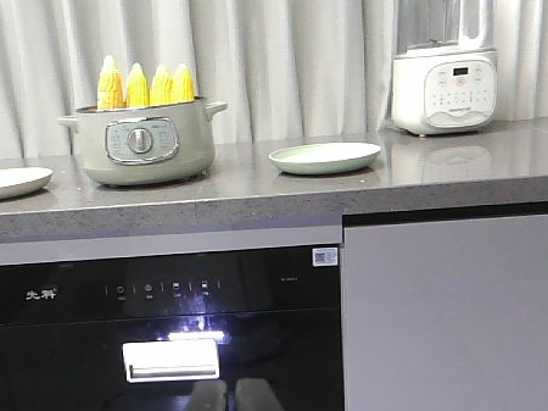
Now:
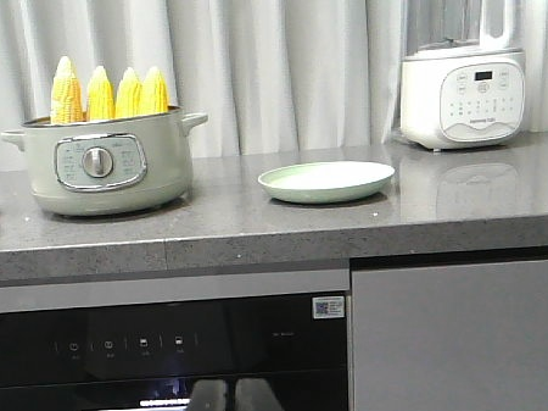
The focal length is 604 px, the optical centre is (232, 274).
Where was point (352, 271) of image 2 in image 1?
[344, 226]
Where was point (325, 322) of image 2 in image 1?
[323, 269]
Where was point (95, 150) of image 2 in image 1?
[138, 130]
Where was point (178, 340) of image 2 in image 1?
[204, 284]
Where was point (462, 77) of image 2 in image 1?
[442, 72]
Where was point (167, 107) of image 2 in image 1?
[193, 97]
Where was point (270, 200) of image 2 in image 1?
[279, 173]
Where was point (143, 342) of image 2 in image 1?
[175, 285]
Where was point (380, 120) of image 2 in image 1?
[375, 110]
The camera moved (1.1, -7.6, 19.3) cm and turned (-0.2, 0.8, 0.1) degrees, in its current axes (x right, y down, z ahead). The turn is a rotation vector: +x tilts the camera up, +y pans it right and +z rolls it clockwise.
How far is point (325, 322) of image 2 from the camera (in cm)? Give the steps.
Same point in image 1: (323, 269)
Lens distortion: small
With the camera's turn undone = (323, 269) rotated by (0.2, -0.8, -0.1) degrees = (314, 267)
Shift in y = 267 - 322 = -55 px
Pixels from centre = 267 - 274 = -7 px
Depth = (focal length × move down - pixels from centre × move ahead) / shift = (604 × (-7.6) - (-7) × 19.3) / (-55) = (-4590.4 - (-135.1)) / (-55) = -4455.3 / (-55) = 81.0 cm
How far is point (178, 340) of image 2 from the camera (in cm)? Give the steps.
Same point in image 1: (204, 284)
Lens distortion: small
With the camera's turn undone = (204, 284) rotated by (0.2, -0.8, -0.1) degrees = (196, 282)
Shift in y = 282 - 340 = -58 px
Pixels from centre = 282 - 274 = 8 px
Depth = (focal length × move down - pixels from centre × move ahead) / shift = (604 × (-7.6) - 8 × 19.3) / (-58) = (-4590.4 - 154.4) / (-58) = -4744.8 / (-58) = 81.8 cm
